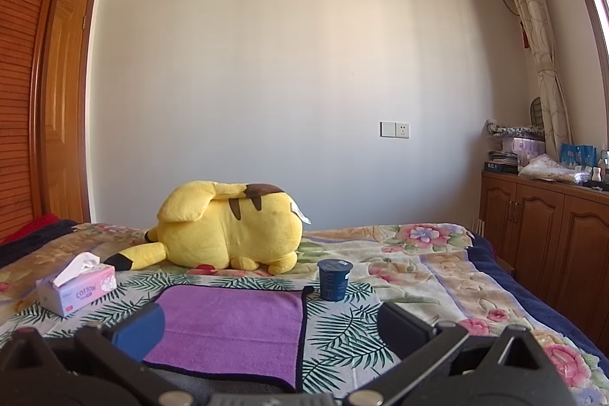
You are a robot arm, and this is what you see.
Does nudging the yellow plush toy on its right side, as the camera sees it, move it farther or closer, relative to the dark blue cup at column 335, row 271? farther
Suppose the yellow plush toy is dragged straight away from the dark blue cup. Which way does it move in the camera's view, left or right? left
